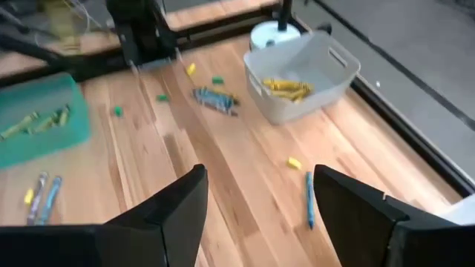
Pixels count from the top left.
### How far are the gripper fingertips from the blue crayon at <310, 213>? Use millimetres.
299 millimeters

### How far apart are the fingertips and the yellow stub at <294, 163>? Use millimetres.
320 millimeters

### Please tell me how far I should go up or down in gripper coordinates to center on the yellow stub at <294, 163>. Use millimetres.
140 millimeters down

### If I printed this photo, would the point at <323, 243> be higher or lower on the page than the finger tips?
lower

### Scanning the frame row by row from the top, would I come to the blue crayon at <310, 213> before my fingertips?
no

